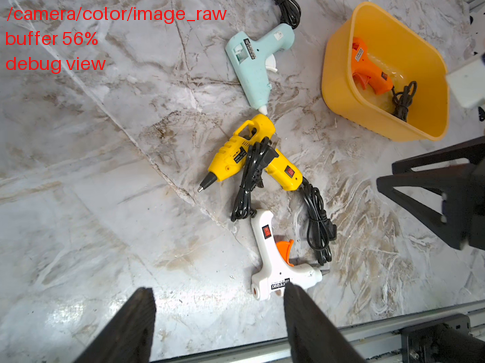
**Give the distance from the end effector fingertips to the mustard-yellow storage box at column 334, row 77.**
35.4 cm

